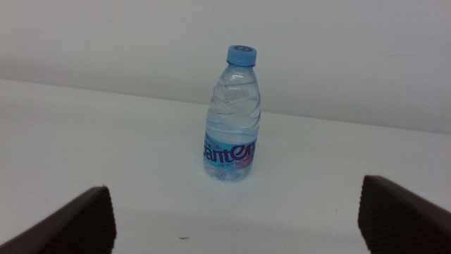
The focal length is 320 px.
> Tell the distance of the fingers tips to the bottle. I need it in centimeters. Reply in plain English.
It's 23.1 centimetres.
